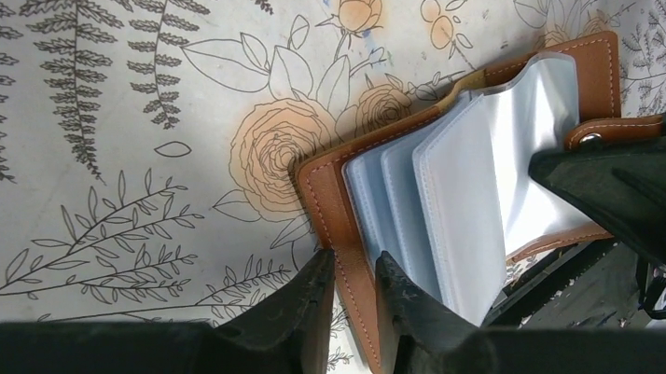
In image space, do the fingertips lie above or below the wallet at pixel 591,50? Below.
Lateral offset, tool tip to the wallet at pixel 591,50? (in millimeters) 101 mm to the right.
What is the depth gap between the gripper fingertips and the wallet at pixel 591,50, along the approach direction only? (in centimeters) 7.9 cm.
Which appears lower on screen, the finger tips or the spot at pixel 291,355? The spot at pixel 291,355.
